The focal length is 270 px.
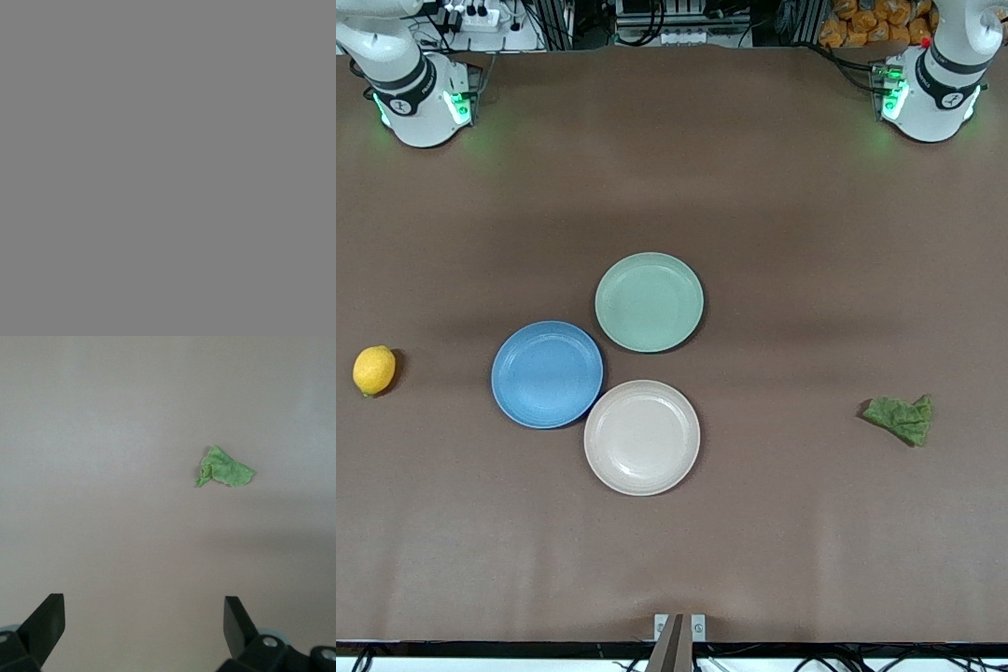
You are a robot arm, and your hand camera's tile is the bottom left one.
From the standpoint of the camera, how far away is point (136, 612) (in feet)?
2.212

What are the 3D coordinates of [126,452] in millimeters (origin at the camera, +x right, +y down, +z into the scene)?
(-96, -118, 625)

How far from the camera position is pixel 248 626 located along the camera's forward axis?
0.385 ft

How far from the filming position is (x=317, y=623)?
0.649m

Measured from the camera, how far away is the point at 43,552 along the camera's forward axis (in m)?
0.669

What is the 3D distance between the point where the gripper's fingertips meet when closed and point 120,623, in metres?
0.581

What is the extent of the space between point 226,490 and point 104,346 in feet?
1.378

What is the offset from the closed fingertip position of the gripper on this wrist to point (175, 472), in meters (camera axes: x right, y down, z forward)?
(0.031, -0.137, 0.460)

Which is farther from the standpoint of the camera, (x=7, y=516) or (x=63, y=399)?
(x=7, y=516)

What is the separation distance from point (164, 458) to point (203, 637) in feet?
1.477

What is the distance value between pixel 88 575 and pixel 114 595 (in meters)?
0.083

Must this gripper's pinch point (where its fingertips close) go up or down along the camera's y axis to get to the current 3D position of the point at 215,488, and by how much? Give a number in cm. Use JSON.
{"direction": "up", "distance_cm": 9.8}

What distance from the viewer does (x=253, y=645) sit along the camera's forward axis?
0.107 meters

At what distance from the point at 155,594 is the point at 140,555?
10.5 centimetres

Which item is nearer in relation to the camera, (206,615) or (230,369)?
(230,369)

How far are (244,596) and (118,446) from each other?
1.516ft

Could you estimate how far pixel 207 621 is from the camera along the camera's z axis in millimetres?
665

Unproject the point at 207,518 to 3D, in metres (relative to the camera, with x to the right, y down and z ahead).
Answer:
(0.091, 0.033, 0.633)

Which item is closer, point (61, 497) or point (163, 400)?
point (163, 400)

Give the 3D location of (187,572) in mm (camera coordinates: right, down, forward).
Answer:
(46, 164, 653)

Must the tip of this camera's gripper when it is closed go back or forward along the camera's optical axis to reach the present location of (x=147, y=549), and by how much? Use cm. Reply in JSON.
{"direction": "forward", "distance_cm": 48.8}

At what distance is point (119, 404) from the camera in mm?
612

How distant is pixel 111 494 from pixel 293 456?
1.379 ft

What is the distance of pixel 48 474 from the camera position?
642 millimetres

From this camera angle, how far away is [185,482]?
625 mm
